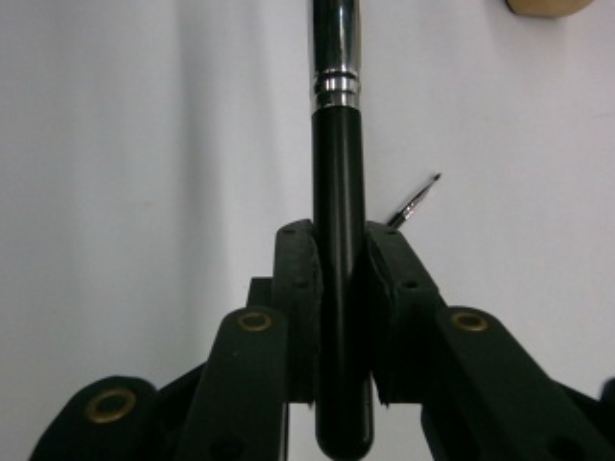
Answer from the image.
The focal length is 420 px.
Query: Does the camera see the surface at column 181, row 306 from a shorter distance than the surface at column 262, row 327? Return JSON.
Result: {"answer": false}
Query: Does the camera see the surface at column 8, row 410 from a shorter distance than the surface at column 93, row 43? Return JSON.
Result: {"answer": true}
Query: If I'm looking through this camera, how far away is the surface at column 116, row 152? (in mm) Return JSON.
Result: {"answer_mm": 170}
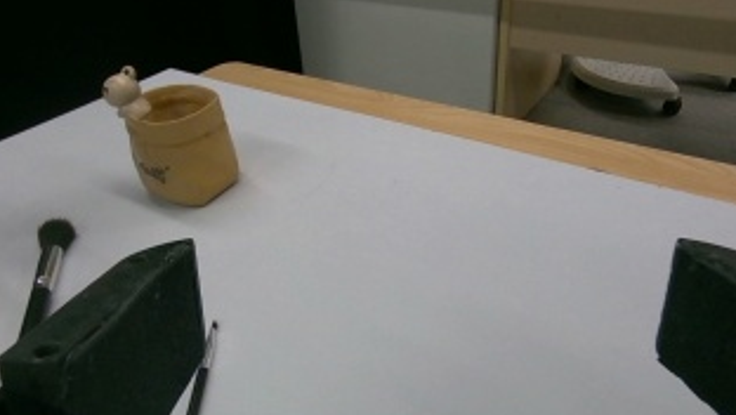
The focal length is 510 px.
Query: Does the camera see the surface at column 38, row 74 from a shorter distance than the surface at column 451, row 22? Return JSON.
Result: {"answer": true}
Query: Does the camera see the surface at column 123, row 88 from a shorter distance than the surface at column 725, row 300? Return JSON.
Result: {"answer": false}
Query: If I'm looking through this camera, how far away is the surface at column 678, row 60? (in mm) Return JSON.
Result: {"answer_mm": 1263}
